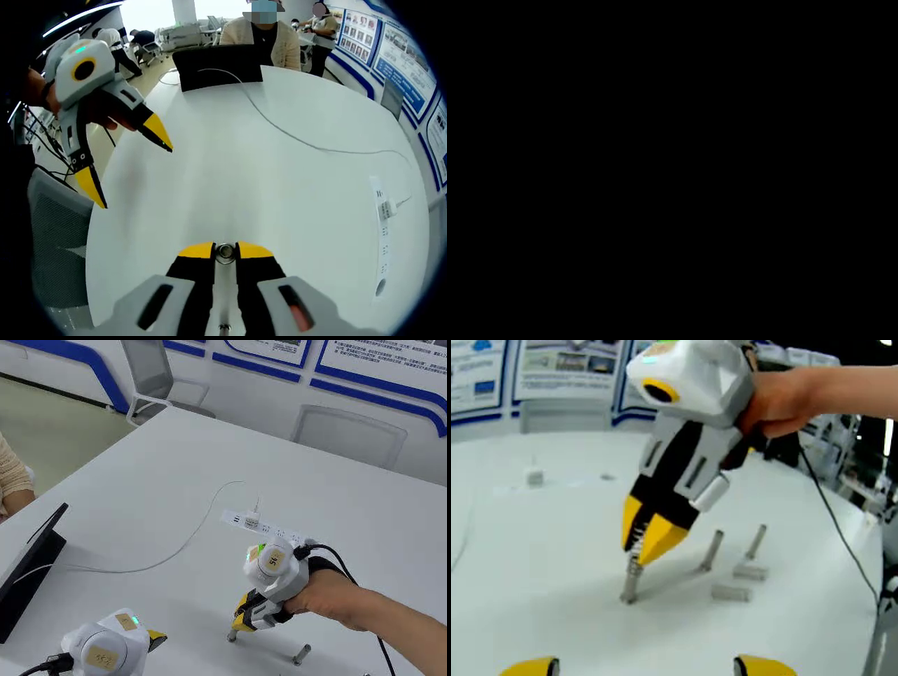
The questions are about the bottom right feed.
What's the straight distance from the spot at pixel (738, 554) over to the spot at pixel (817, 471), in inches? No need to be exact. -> 110 in
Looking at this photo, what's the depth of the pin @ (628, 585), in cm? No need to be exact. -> 22 cm
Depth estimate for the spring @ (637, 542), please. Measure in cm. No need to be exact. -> 21 cm
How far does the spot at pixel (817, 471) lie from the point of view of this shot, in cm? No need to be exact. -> 256 cm
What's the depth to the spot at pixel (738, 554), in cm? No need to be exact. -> 38 cm
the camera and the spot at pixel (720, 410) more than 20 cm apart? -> no
